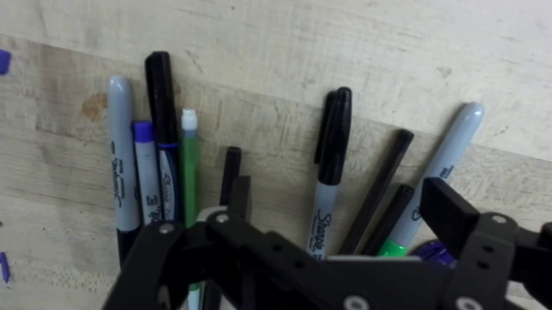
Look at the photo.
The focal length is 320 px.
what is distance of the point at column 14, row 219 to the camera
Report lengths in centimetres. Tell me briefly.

Maybe 19.3cm.

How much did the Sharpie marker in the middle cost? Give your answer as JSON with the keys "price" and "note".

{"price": null, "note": "The photo doesn't show what the marker cost."}

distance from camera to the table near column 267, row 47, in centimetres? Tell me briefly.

It's about 15.3cm away.

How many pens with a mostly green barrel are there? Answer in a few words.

Just one.

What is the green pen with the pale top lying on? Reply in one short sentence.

It is lying on a light wooden surface.

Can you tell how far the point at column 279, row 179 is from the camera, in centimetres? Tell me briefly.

I'd say 18.0cm.

